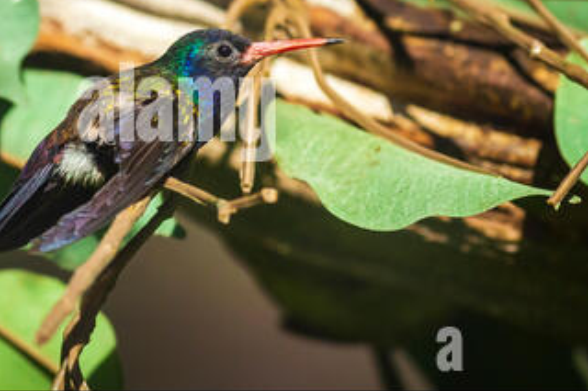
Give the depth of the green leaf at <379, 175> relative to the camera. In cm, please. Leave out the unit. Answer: 29.9
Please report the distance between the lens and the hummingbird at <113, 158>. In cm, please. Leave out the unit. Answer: 26.6
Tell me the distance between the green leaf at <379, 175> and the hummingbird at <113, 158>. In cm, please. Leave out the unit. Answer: 6.9
